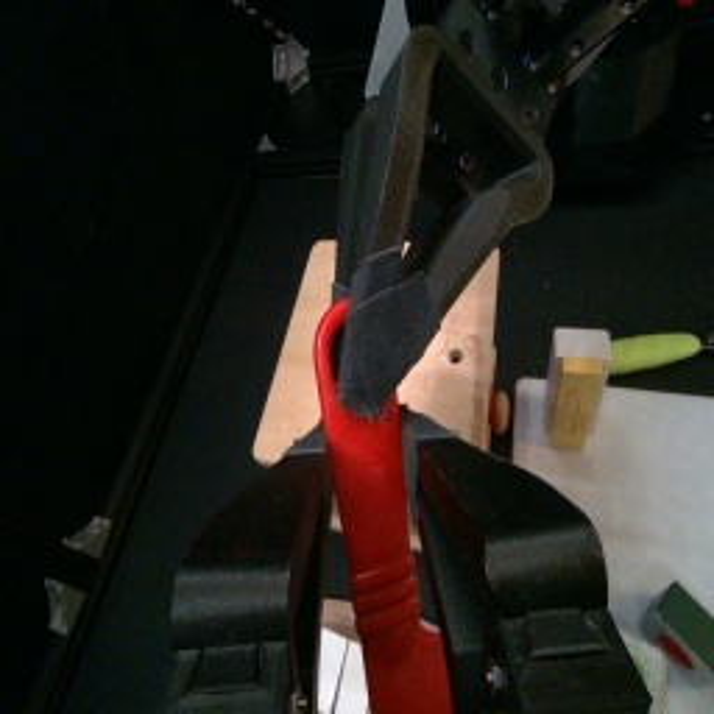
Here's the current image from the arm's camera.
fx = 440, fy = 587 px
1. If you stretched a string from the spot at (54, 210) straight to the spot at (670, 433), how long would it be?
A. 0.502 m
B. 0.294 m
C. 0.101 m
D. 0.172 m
A
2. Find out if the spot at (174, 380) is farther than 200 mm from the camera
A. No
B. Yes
B
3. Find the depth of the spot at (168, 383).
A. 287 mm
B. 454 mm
B
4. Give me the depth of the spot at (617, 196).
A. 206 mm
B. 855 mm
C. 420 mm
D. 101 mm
C
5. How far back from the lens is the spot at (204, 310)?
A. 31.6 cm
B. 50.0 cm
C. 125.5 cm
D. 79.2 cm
B
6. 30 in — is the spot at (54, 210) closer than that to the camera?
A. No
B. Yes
B
